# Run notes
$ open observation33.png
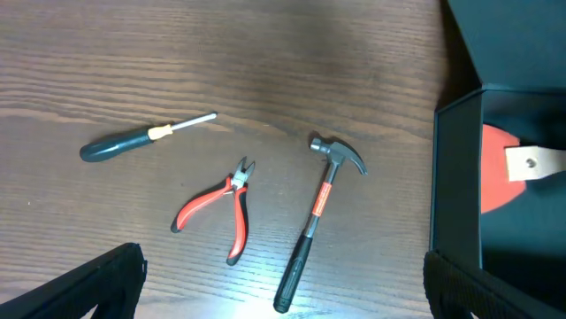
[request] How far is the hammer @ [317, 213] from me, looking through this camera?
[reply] 0.300 m
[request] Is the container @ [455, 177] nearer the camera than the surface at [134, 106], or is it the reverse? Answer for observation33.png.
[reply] The container @ [455, 177]
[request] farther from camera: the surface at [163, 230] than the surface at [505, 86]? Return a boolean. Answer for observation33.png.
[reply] True
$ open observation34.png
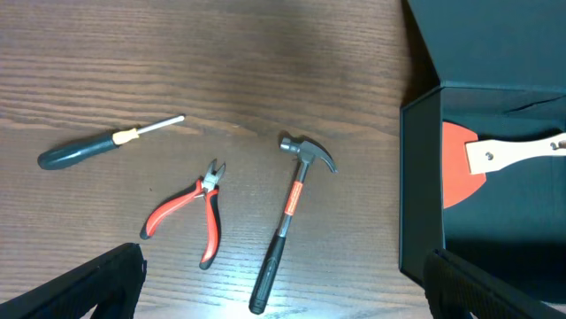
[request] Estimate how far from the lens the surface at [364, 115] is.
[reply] 0.326 m
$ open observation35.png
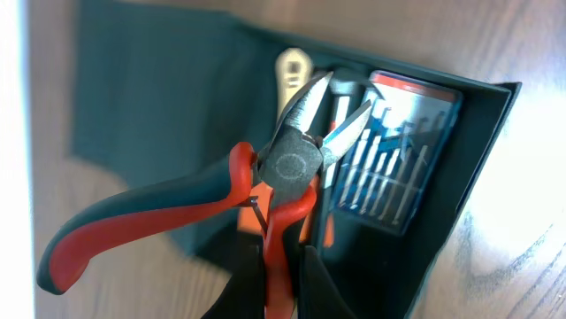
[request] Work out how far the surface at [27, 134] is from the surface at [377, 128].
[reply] 0.450 m
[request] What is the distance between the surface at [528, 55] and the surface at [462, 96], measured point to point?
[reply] 0.053 m
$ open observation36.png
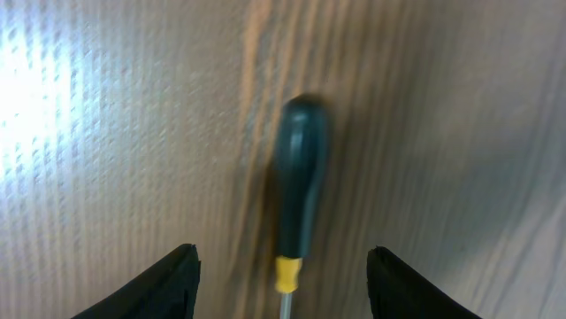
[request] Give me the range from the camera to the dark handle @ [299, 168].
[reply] 0.146 m
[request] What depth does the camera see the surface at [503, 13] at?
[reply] 0.162 m
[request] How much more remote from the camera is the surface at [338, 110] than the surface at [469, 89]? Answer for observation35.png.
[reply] 0.049 m
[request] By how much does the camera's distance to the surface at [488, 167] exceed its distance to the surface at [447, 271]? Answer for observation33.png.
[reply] 0.218 m
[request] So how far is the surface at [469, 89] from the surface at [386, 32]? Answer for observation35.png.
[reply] 0.082 m
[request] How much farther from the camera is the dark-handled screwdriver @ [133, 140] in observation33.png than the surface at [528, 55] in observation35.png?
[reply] 0.090 m
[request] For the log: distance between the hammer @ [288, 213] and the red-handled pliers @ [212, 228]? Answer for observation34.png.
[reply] 0.080 m
